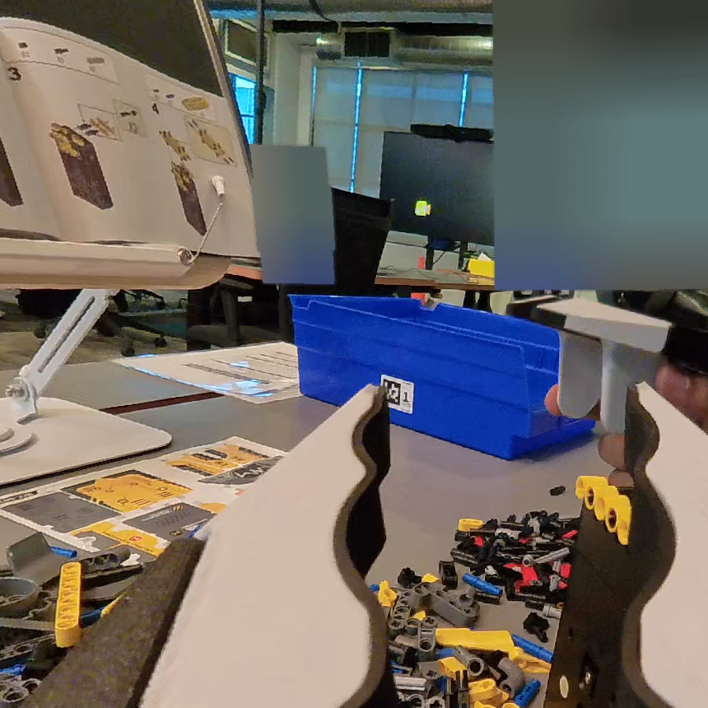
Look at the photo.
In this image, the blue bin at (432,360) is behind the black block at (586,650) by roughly 0.416 metres.
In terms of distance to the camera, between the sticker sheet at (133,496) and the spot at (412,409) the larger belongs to the spot at (412,409).
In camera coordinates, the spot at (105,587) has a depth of 0.325 metres.
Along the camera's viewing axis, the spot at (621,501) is 0.167 metres out.
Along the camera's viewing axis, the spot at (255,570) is 0.088 metres out.
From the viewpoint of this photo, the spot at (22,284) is 0.436 metres away.
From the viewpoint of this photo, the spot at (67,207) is 0.460 metres away.
